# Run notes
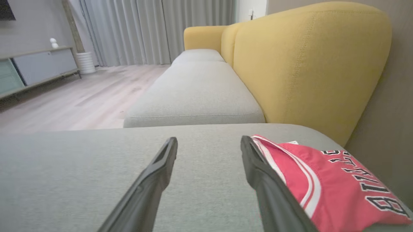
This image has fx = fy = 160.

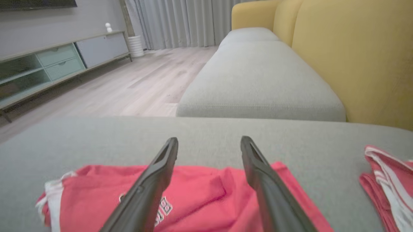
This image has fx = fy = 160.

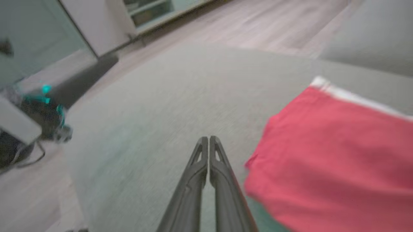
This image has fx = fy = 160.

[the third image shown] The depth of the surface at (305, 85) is 0.3 m.
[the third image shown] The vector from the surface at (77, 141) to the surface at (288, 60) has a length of 0.5 m.
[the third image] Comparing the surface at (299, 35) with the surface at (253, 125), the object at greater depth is the surface at (299, 35).
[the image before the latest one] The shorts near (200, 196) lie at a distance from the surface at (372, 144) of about 0.3 m.
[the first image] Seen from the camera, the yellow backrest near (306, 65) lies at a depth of 0.5 m.
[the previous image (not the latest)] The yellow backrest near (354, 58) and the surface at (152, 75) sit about 2.0 m from each other.
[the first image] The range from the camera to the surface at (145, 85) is 2.1 m.
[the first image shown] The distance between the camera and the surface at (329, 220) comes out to 0.2 m.
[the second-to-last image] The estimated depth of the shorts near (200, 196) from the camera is 0.2 m.
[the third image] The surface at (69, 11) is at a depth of 1.5 m.
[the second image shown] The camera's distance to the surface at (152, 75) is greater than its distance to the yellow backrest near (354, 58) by 1.5 m.
